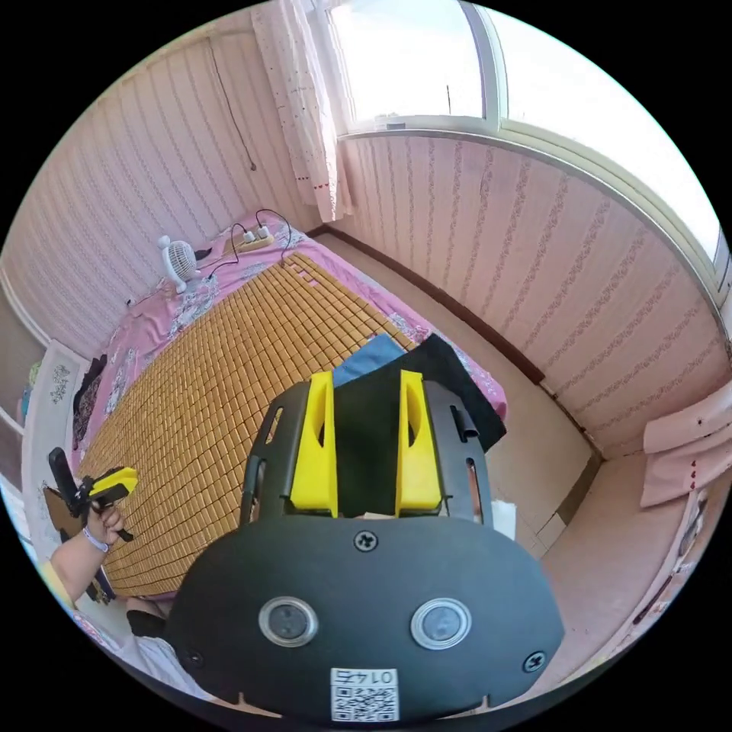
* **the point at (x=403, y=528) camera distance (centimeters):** 4.5
